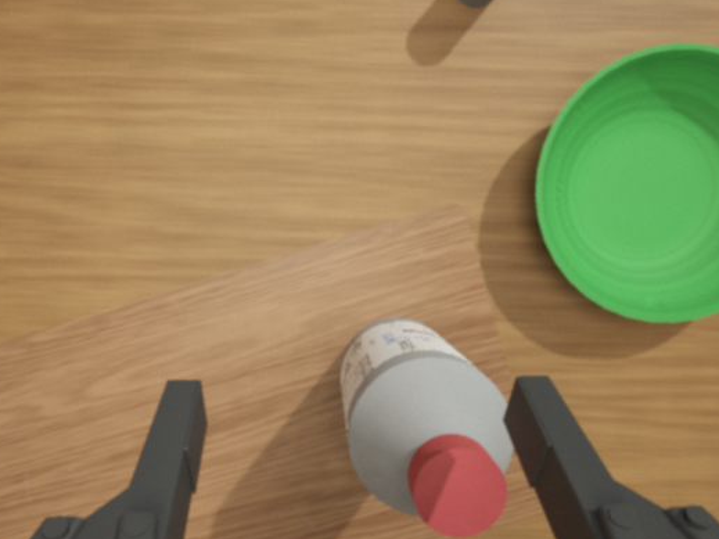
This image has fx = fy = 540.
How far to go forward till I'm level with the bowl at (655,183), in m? 0.185 metres
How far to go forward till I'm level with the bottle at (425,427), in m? 0.029 metres
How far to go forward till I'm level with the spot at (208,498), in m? 0.104 metres
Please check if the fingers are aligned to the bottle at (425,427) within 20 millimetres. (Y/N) N
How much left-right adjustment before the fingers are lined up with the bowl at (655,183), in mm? 190 millimetres to the right
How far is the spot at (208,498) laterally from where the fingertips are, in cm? 7.5 centimetres to the left
